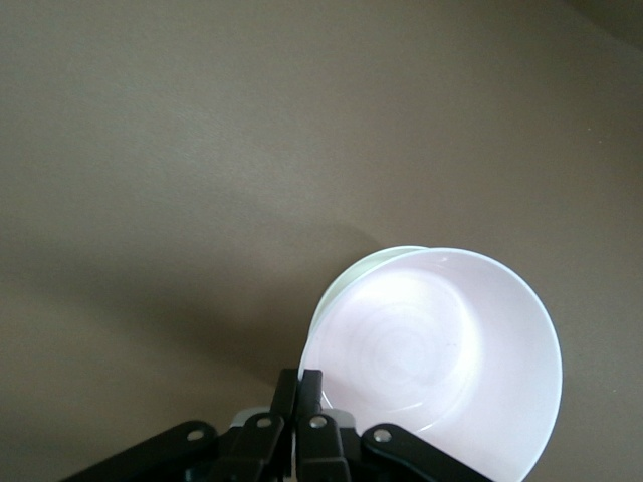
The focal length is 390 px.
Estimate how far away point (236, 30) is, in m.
0.243
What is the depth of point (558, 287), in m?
0.303
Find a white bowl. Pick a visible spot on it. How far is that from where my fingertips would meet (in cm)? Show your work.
Where the fingertips would meet: pixel (300, 392), depth ≈ 16.4 cm
White bowl: pixel (436, 345), depth ≈ 19.5 cm
Ahead = object depth - fingertip depth = 19.5 - 16.4 = 3.1 cm
Right of the fingertips ≈ 6.6 cm
Down from the fingertips ≈ -1.2 cm
Total distance = √(ahead² + right² + down²) = √(3.1² + 6.6² + (-1.2)²) = 7.4 cm
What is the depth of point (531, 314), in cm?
16.0
